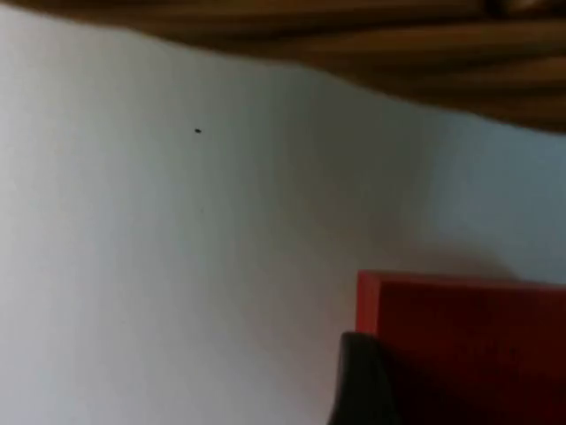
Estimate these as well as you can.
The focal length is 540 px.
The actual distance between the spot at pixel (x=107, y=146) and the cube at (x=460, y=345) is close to 12 cm.
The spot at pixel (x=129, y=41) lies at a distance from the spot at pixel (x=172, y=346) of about 10 cm.
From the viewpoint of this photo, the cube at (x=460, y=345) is 11 cm away.
